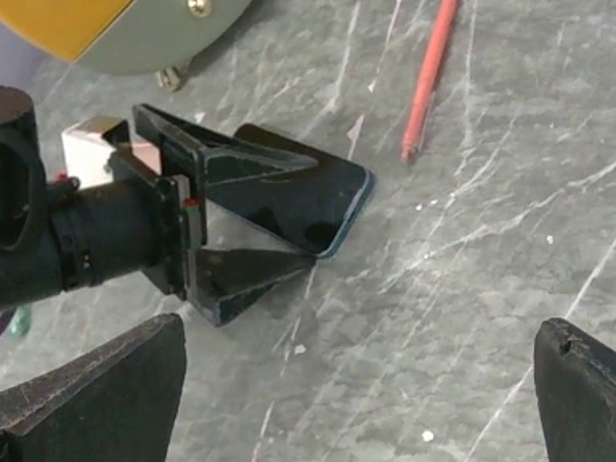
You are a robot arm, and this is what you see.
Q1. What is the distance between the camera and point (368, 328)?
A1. 43.8 cm

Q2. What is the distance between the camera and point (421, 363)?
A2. 40.6 cm

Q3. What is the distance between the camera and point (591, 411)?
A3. 10.2 cm

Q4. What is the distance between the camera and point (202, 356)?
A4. 51.3 cm

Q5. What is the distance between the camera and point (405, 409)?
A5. 40.0 cm

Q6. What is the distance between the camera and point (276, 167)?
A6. 43.3 cm

